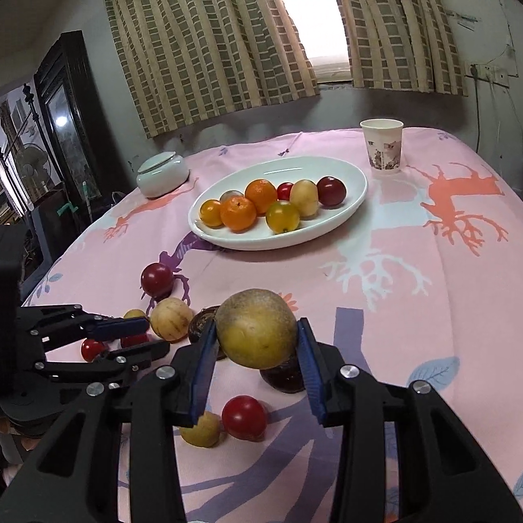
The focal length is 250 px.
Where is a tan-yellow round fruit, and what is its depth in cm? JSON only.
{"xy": [257, 328], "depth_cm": 10.5}
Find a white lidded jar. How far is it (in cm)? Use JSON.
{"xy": [162, 176], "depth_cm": 53.5}
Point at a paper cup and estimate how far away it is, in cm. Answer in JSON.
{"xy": [381, 146], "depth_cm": 31.6}
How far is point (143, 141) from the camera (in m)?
1.280
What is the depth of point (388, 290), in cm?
19.5
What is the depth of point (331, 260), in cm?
24.4
